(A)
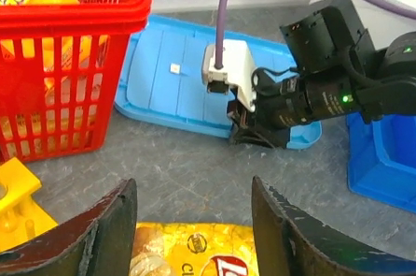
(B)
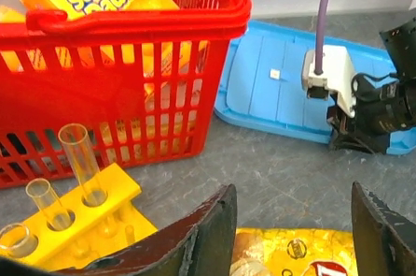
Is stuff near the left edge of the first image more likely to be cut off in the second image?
no
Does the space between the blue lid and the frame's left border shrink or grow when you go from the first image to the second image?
grow
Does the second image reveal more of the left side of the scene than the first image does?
yes
